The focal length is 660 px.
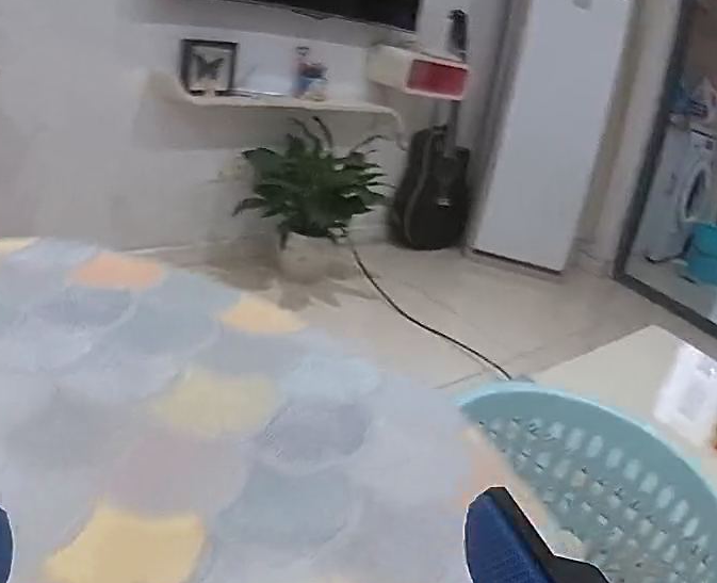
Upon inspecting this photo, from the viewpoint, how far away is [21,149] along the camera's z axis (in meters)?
1.59

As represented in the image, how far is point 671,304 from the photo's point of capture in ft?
9.92

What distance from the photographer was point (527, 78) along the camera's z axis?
8.334ft

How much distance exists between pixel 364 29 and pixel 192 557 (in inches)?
90.26

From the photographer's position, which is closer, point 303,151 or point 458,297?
point 303,151

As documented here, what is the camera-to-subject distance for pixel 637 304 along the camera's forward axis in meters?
2.91

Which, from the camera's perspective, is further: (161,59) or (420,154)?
(420,154)

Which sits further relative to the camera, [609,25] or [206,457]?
[609,25]

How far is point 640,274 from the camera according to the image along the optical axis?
10.648ft

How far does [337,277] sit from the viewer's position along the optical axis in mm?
2306

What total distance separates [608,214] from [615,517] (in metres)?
2.70

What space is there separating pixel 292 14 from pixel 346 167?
21.34 inches

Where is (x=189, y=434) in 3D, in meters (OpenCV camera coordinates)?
(-0.070, 0.059, 0.262)

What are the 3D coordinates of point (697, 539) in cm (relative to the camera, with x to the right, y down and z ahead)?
(27.9, 18.8, 44.7)

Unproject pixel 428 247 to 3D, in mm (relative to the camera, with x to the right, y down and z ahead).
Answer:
(302, -186, 2793)

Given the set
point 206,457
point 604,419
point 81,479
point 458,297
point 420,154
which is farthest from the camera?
point 420,154

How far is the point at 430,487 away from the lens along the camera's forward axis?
0.27 m

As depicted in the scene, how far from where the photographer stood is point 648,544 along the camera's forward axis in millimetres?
498

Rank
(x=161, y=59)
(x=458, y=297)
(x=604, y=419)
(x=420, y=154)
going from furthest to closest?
(x=420, y=154), (x=458, y=297), (x=161, y=59), (x=604, y=419)

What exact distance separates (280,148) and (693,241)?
111.34 inches

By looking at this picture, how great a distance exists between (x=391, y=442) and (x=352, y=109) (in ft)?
6.66

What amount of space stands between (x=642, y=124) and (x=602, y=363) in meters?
2.00

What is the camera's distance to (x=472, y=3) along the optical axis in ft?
8.38
